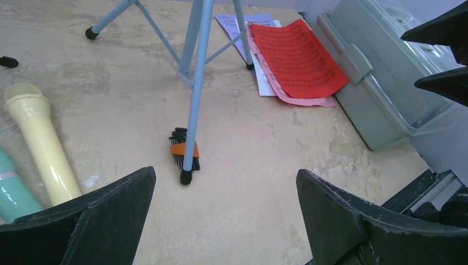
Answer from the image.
<question>Straight-line distance from the fingertips of the gripper to the yellow microphone at pixel (x=26, y=103): greater than 21 centimetres?</question>
<answer>yes</answer>
<question>Is the mint-green microphone at pixel (x=20, y=204) more than 10 centimetres from the gripper's fingertips in a straight line?</question>
<answer>yes</answer>
